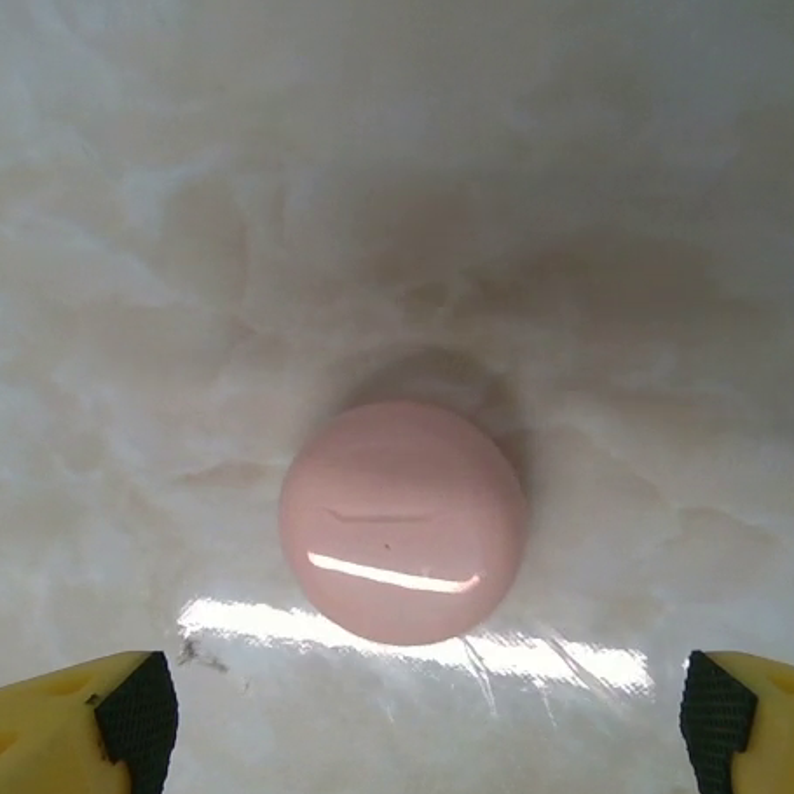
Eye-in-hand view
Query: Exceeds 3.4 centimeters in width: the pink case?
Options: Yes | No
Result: Yes
